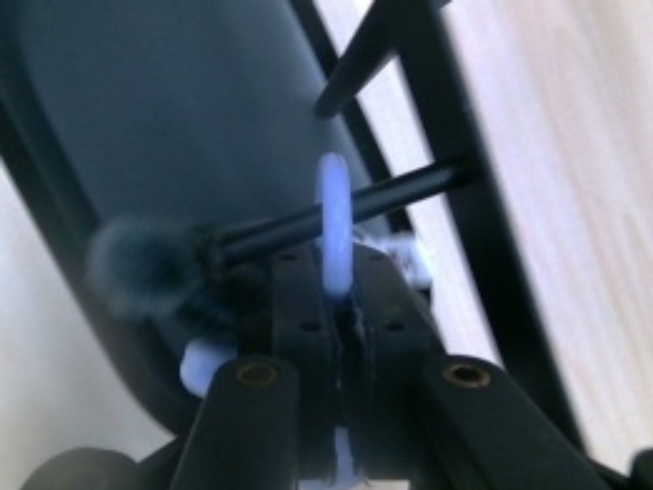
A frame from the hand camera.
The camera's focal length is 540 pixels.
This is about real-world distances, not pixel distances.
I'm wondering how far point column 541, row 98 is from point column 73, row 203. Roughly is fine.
24 centimetres.

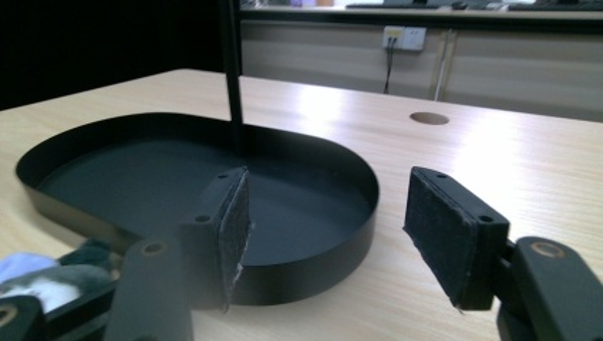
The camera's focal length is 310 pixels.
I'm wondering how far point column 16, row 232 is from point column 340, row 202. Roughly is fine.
23 centimetres.

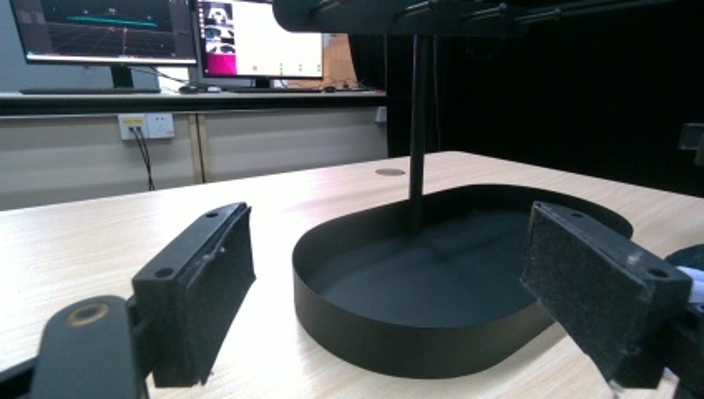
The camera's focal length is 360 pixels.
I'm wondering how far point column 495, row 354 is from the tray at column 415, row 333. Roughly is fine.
5 centimetres.

